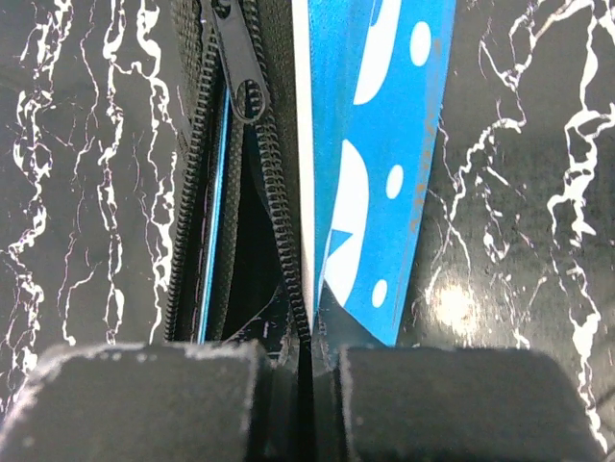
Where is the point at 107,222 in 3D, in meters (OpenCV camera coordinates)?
(-0.191, -0.011, 0.350)

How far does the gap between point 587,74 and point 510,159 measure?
7.0 cm

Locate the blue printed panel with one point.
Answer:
(384, 184)

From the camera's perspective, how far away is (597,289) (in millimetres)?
240

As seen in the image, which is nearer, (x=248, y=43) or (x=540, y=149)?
(x=248, y=43)

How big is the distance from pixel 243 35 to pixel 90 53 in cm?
35.7

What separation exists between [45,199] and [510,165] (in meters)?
0.419

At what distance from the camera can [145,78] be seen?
13.42 inches

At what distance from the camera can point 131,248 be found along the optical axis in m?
0.343

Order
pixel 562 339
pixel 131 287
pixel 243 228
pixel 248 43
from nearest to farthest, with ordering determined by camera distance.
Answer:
pixel 248 43 → pixel 243 228 → pixel 562 339 → pixel 131 287

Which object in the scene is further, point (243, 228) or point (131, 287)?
point (131, 287)

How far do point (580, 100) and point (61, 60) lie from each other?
45.1 centimetres

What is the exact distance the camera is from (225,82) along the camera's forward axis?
9.5 cm

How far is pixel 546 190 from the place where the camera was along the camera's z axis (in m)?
0.249

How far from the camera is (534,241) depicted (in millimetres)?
251

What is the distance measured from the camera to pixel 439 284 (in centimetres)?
26.8

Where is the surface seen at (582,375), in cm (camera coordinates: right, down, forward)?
(17.7, 9.1, 24.2)

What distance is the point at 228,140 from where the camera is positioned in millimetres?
98
